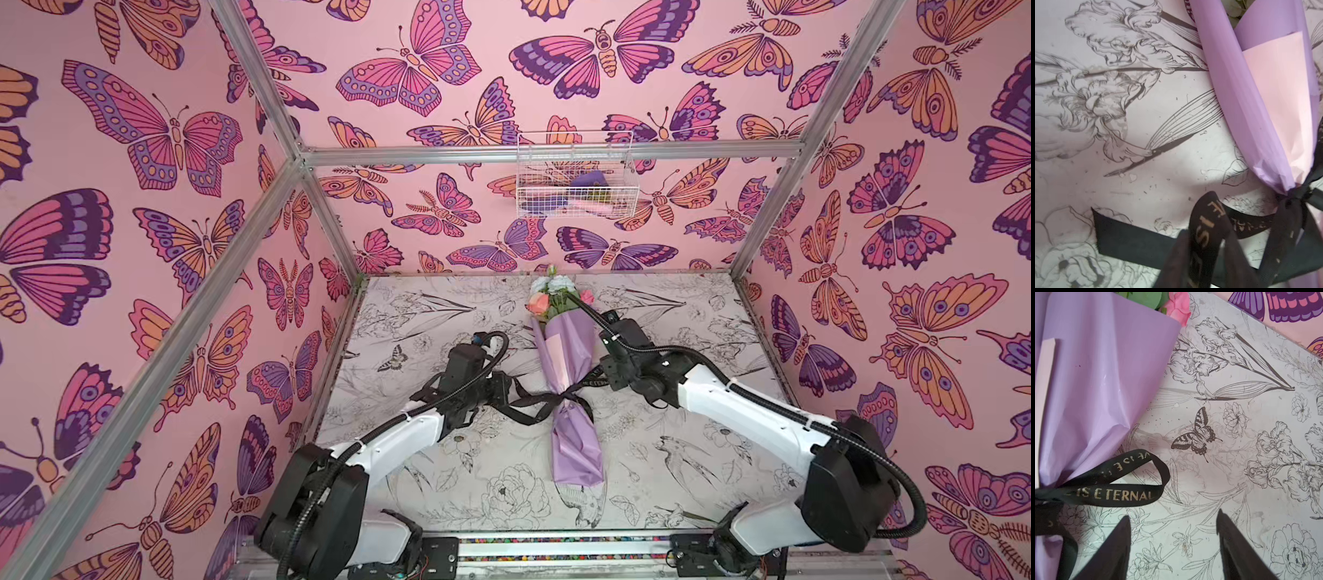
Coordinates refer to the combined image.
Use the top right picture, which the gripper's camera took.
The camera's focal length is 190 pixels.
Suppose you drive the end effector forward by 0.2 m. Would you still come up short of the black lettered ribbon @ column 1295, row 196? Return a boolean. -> False
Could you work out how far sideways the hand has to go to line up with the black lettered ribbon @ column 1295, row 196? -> Right by 9.2 cm.
